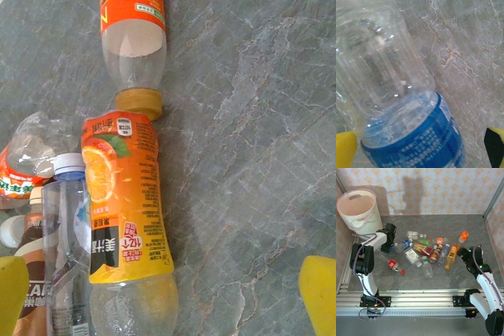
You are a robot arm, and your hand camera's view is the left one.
Operator: Say the depth of the spot at pixel (28, 113).
Robot: 35.3 cm
Operator: What's the depth to the orange-labelled bottle located at (121, 217)?
Robot: 19.0 cm
Operator: For this image, determine the depth of the slim blue-capped bottle located at (68, 231).
Robot: 22.4 cm
Operator: Distance between the slim blue-capped bottle located at (68, 231) and the yellow cap located at (139, 105) please
Robot: 11.8 cm
Operator: Can you estimate how far the spot at pixel (185, 130) is from the orange-labelled bottle located at (121, 217)?
Robot: 9.7 cm
Operator: Please give distance of the spot at pixel (180, 241) from the spot at pixel (227, 187).
Robot: 5.9 cm
Operator: In this picture, how far from the camera is the spot at pixel (208, 276)?
Robot: 21.2 cm
Operator: What's the 3D distance the spot at pixel (208, 276) to the spot at pixel (309, 72)?
Robot: 17.0 cm
